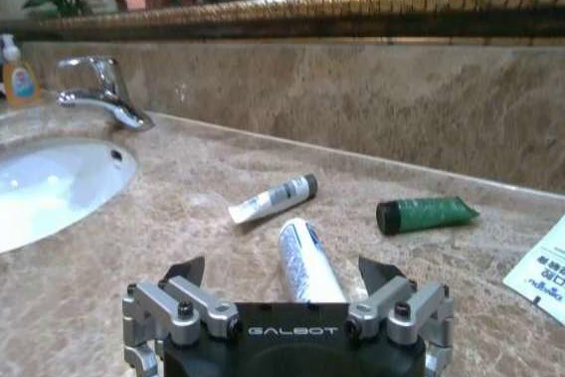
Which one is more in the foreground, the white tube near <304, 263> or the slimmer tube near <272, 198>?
the white tube

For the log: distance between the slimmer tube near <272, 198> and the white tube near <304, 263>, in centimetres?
13 centimetres

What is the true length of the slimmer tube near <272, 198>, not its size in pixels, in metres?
0.11 metres

